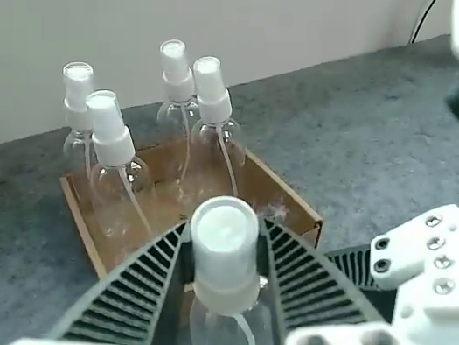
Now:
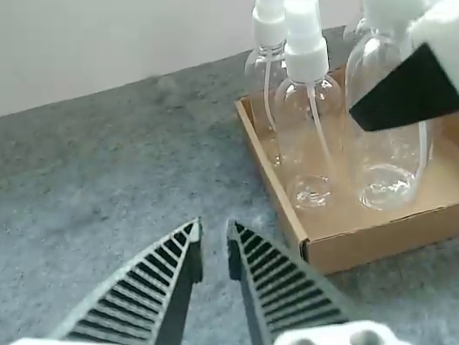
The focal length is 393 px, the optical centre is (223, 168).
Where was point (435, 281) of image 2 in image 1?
hidden
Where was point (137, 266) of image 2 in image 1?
on the gripper
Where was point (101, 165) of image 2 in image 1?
out of view
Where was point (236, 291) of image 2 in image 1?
out of view
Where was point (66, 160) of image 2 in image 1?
out of view
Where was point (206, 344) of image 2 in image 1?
out of view
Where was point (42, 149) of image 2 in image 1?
out of view
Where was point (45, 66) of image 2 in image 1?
out of view
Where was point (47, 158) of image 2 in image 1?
out of view
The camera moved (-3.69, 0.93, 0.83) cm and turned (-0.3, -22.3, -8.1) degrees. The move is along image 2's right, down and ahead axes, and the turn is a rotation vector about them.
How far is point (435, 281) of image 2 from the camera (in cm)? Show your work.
Same point in image 1: hidden, so can't triangulate
Estimated depth ≈ 22.7 cm
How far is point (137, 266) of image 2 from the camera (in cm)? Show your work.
Same point in image 1: it moves with the camera, so can't triangulate
Estimated depth ≈ 10.5 cm
